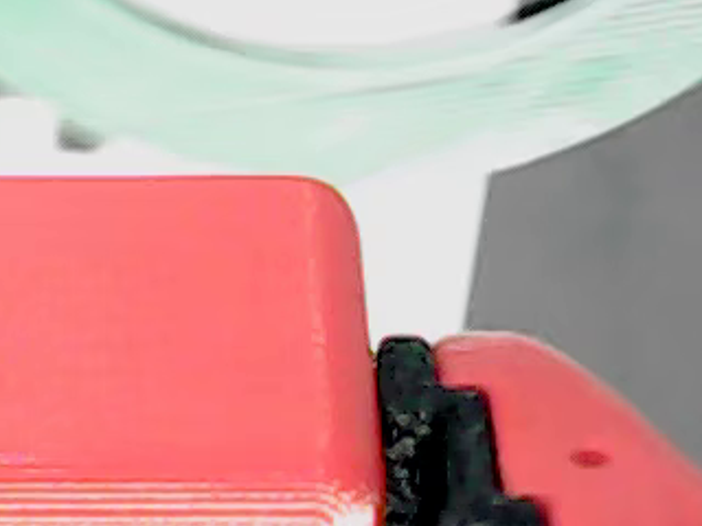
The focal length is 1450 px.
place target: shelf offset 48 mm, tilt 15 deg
How much distance separates the camera from the green circle @ (336, 88), in cm? 11.9 centimeters.
In this picture, how far from the camera is the spot at (659, 360), in cm? 12.8 centimeters.
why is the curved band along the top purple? It isn't purple, it's a pale mint green.
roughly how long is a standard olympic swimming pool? An Olympic pool is 50 metres long.
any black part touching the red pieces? Yes, there's a stepped black part between the two red pieces.
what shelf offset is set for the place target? 48 mm
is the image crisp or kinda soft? It's soft and blurry, with fine detail smeared.
